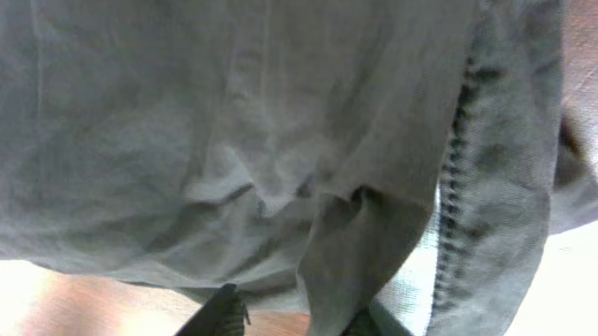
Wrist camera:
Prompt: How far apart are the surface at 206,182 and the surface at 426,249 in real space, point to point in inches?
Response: 3.7

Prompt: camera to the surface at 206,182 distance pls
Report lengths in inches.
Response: 6.4

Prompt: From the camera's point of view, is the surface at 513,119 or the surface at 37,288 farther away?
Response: surface at 37,288

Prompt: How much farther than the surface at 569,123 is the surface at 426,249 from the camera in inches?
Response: 1.2

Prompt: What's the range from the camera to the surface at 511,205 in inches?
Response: 4.2

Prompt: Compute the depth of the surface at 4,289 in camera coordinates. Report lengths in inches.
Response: 14.5

